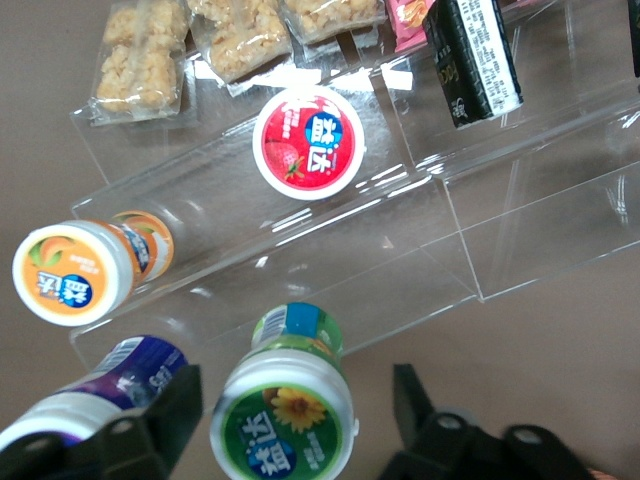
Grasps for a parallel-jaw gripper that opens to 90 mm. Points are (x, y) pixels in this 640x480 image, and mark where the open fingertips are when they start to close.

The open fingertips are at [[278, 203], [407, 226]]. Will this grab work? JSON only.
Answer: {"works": false, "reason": "slips"}

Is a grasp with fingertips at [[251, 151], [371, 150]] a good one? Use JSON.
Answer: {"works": true}

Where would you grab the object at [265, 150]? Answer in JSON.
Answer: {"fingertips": [[256, 186], [368, 107]]}

